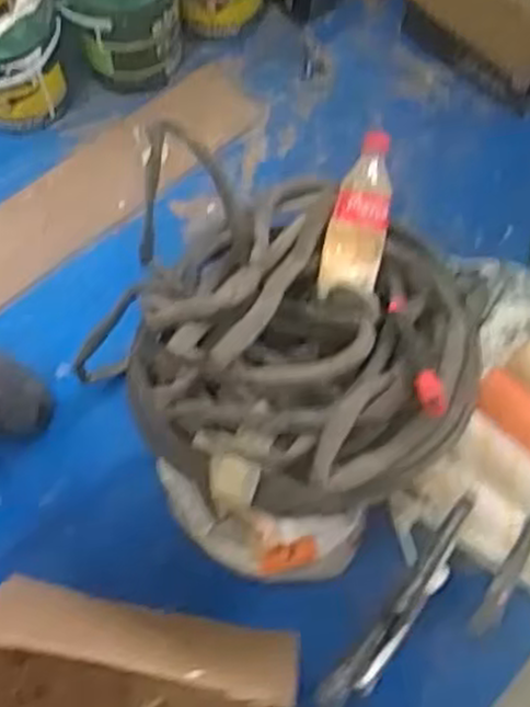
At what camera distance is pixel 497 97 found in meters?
1.383

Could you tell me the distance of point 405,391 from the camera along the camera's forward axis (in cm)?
83.4

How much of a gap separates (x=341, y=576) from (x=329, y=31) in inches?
35.68

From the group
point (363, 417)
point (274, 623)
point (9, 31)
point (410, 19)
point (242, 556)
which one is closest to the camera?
point (363, 417)

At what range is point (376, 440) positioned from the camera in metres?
0.829

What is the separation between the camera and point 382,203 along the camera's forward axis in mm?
917

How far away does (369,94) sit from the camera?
1.457 meters

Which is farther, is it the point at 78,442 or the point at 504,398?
the point at 78,442

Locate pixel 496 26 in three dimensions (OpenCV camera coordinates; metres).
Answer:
(0.373, -0.524, 1.315)

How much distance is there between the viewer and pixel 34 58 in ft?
3.854

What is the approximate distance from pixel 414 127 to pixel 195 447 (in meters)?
0.836

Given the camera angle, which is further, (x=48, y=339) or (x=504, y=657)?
(x=48, y=339)

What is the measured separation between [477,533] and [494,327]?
0.809 feet

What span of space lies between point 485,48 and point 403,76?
15.0 cm

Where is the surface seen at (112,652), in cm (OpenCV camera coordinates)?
(-15.1, 29.2, 87.7)

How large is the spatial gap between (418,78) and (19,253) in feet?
2.398

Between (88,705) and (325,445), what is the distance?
53.7cm

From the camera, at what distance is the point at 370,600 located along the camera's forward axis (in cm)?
104.1

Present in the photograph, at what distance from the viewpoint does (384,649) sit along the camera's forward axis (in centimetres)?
86.0

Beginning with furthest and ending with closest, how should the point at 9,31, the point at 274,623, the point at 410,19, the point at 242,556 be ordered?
the point at 410,19 > the point at 9,31 > the point at 274,623 > the point at 242,556

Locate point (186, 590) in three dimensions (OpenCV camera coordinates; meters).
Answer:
(-0.102, 0.302, 1.141)

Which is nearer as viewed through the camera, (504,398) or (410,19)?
(504,398)

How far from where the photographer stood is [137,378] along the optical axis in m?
0.892
